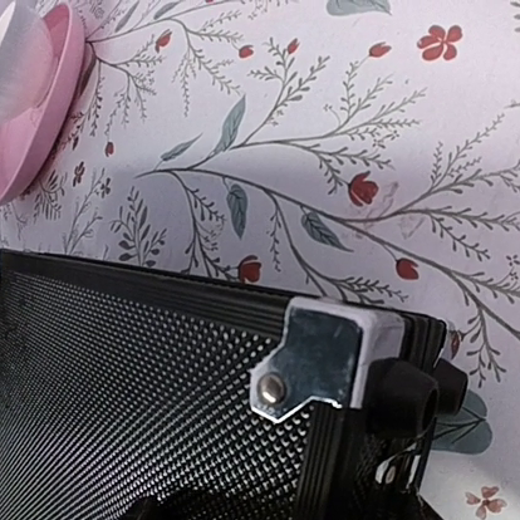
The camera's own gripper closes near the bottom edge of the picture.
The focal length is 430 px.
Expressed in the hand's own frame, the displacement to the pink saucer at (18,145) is 10in to the left, 3in up and 13in forward.
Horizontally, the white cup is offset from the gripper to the left.
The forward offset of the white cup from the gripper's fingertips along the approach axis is 10in.
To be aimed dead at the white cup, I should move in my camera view up.
